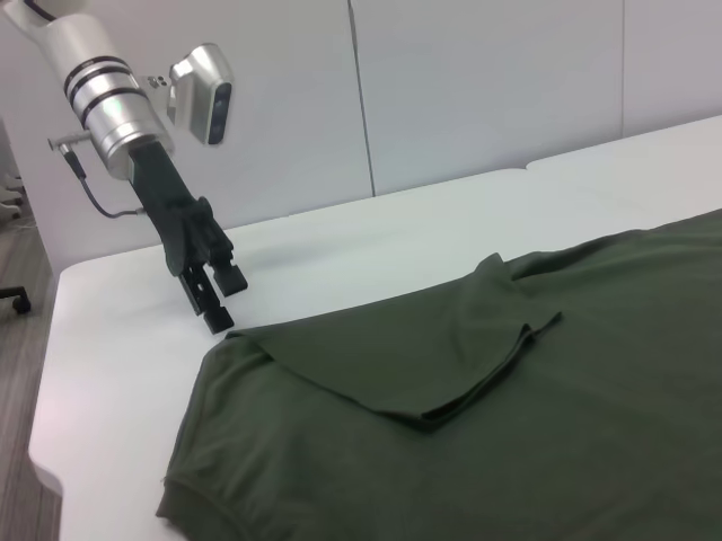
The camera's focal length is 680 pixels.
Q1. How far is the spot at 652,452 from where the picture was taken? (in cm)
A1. The camera is 36.7 centimetres from the spot at 652,452.

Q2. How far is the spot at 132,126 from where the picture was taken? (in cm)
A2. The camera is 59.1 centimetres from the spot at 132,126.

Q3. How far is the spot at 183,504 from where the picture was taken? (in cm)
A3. The camera is 38.1 centimetres from the spot at 183,504.

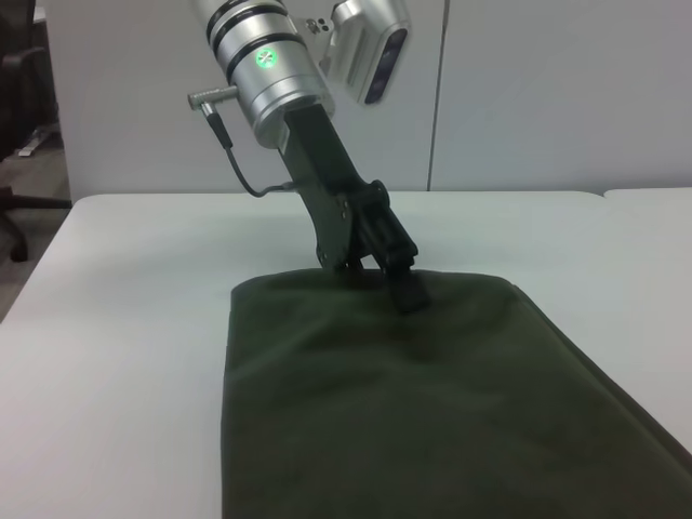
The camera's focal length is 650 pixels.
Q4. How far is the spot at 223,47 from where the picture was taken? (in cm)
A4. The camera is 48.3 centimetres from the spot at 223,47.

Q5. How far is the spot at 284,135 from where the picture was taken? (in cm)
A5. The camera is 49.4 centimetres from the spot at 284,135.

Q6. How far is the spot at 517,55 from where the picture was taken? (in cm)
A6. The camera is 75.3 centimetres from the spot at 517,55.

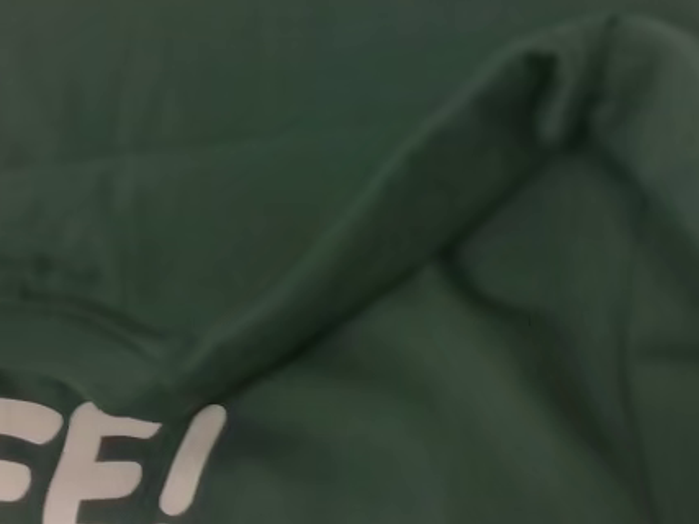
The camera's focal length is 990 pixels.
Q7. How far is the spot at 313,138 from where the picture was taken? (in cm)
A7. The camera is 31.6 centimetres from the spot at 313,138.

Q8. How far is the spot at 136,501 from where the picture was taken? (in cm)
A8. The camera is 29.8 centimetres from the spot at 136,501.

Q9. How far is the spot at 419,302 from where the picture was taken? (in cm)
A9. The camera is 27.1 centimetres from the spot at 419,302.

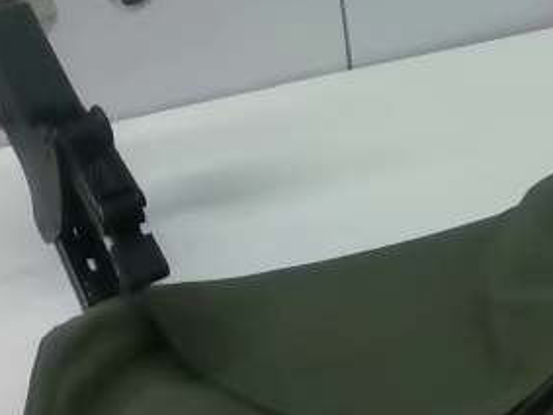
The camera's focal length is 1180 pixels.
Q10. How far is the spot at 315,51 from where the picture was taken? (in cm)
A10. The camera is 90.3 centimetres from the spot at 315,51.

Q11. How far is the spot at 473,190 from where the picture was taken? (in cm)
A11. The camera is 65.8 centimetres from the spot at 473,190.

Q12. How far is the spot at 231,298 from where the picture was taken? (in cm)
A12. The camera is 54.8 centimetres from the spot at 231,298.

